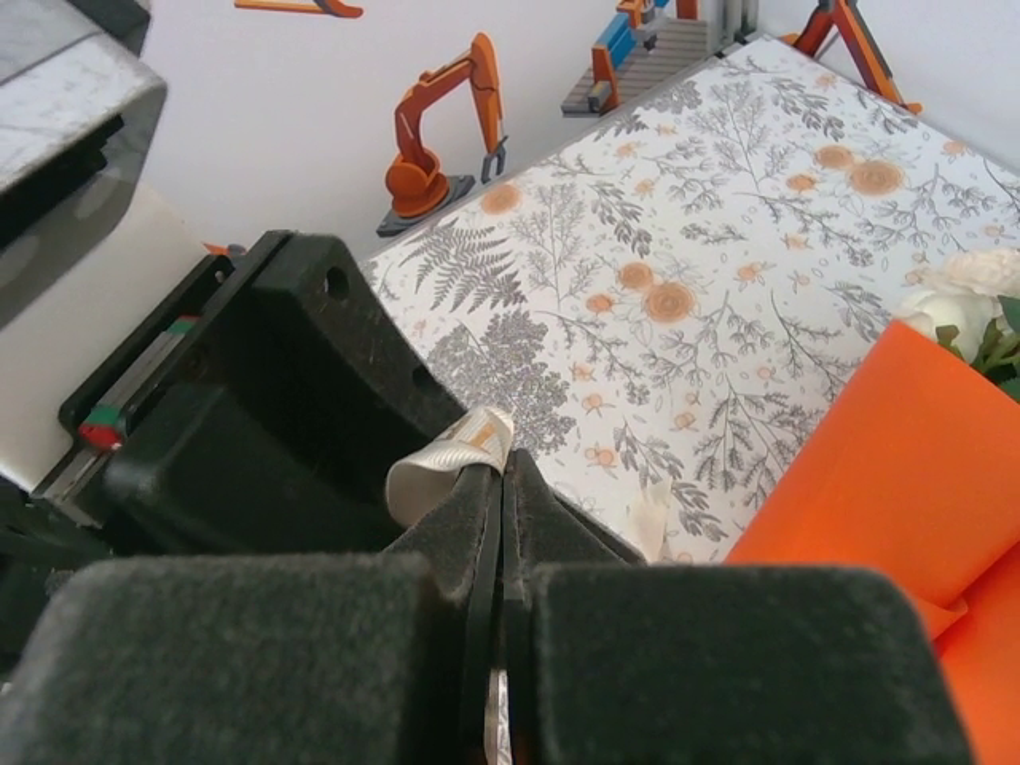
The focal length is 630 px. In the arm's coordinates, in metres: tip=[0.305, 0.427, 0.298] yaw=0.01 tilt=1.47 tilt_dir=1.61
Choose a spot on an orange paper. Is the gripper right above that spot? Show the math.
Orange paper: pixel (901, 486)
Where the gripper would land: (505, 460)
Error right in the picture ~ 0.144 m
Error up in the picture ~ 0.056 m, ignoring height (the point only appears below the landing spot because of the viewpoint)
Picture right, in the arm's axes = (cos(yaw), sin(yaw)) = (cos(0.01), sin(0.01)) = (1.000, 0.010)
Picture up, in the arm's axes = (-sin(yaw), cos(yaw)) = (-0.010, 1.000)
Move = error right * picture right + error up * picture up = 0.144 * (1.000, 0.010) + 0.056 * (-0.010, 1.000) = (0.143, 0.057) m
Target = tip + move = (0.305, 0.427) + (0.143, 0.057) = (0.448, 0.484) m
Length of the move = sqrt(0.143**2 + 0.057**2) = 0.154 m
Lined up (within 0.02 m)? 0.154 >= 0.02, so no
